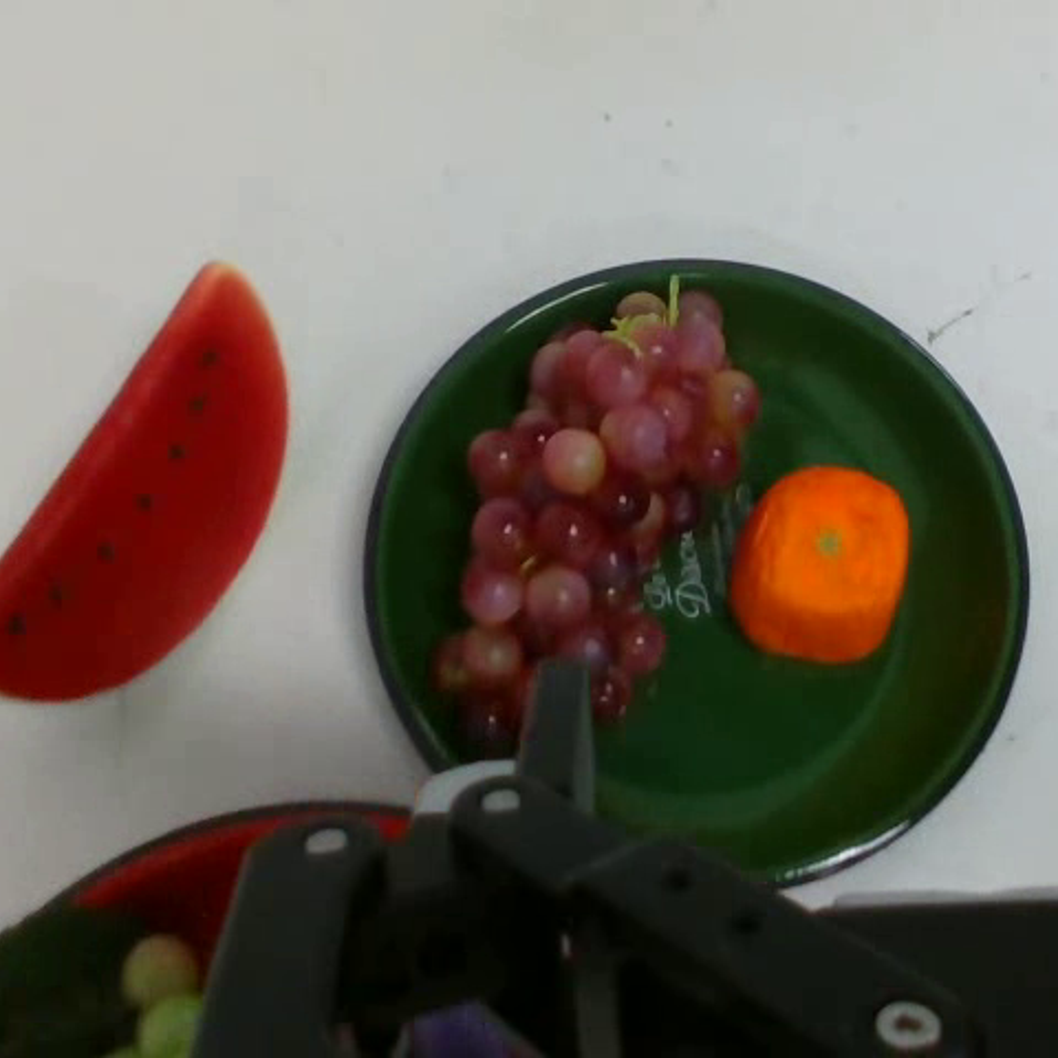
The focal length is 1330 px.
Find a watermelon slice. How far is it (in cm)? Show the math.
Location: (122, 499)
Opposite edges: (23, 699), (276, 341)
Size in pixels = √((276 - 23)² + (699 - 341)²) = 438 px
Real size ≈ 14.0 cm
Depth = focal length × real size / size in pixels = 1330 × 14.0 / 438 = 42.5 cm
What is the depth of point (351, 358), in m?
0.505
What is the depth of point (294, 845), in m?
0.128
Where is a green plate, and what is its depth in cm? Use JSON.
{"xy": [926, 748], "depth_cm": 44.0}
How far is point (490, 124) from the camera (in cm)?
54.3
